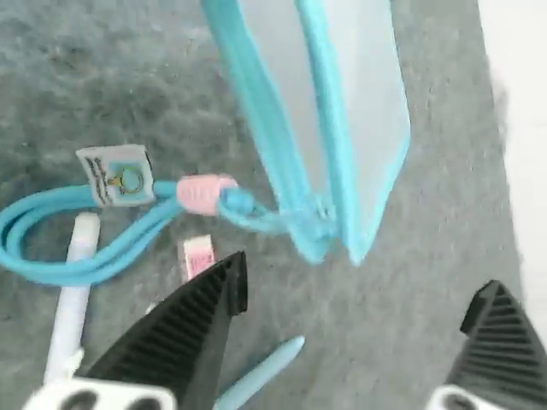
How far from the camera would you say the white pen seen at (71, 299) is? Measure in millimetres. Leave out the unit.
182
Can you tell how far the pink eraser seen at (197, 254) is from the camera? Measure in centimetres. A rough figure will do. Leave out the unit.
21
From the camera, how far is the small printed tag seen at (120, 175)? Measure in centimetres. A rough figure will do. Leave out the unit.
20
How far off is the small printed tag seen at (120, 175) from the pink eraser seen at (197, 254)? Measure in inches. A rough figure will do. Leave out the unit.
2
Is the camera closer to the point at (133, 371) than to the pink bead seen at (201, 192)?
Yes
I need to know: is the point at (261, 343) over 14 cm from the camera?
Yes
